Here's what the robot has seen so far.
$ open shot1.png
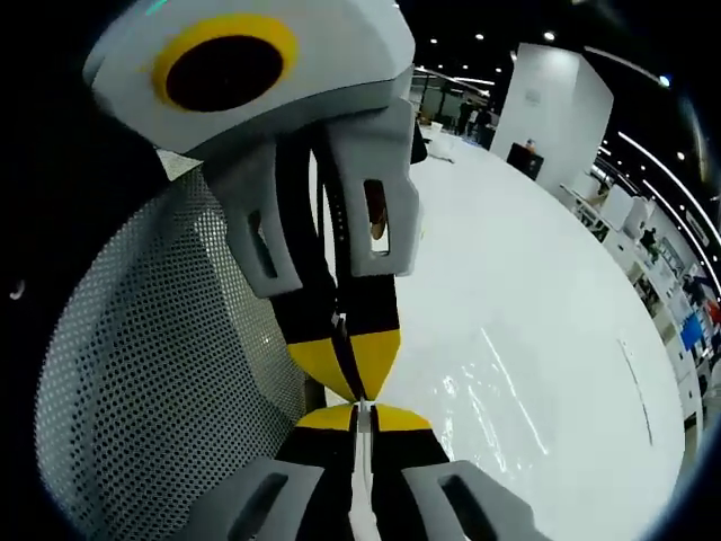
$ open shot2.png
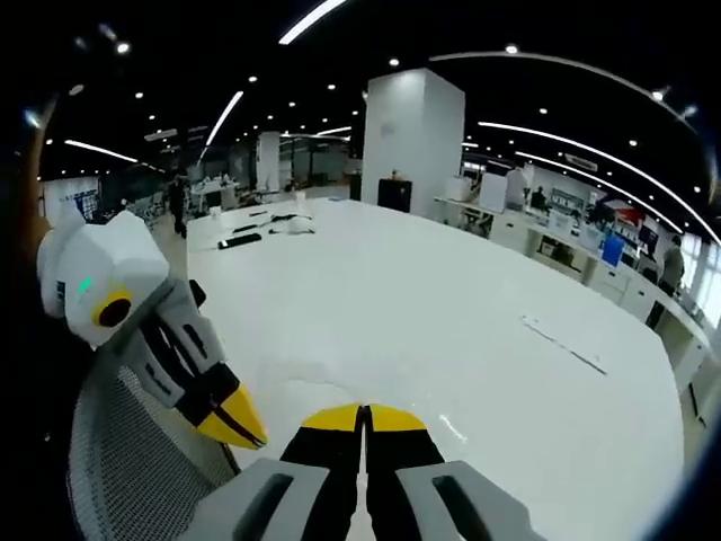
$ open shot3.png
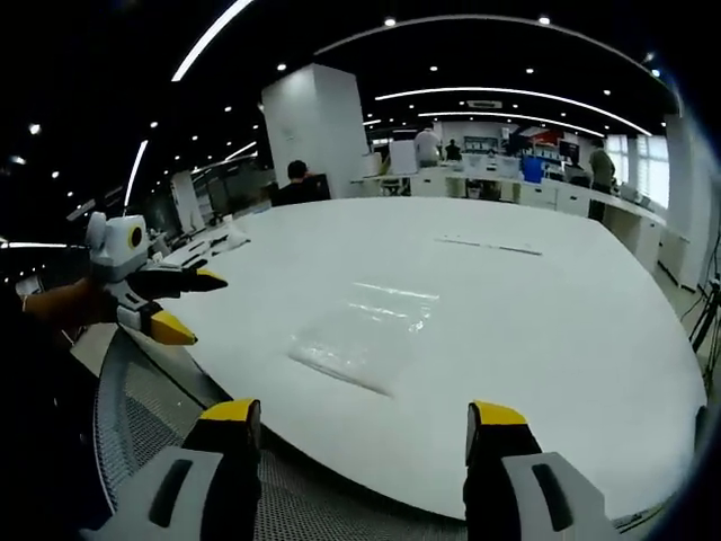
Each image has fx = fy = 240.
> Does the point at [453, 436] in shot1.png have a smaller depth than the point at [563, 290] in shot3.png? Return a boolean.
True
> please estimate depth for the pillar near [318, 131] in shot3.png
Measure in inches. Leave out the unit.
87.5
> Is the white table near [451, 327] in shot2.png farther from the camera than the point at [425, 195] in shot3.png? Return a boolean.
False
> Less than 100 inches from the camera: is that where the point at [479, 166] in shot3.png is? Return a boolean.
True
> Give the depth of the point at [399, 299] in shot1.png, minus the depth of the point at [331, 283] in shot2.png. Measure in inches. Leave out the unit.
-11.5
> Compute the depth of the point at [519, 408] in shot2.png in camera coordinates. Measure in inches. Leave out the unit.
10.2
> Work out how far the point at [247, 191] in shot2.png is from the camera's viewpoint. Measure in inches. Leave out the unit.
176.3
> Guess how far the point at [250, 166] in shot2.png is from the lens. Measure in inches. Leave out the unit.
179.5
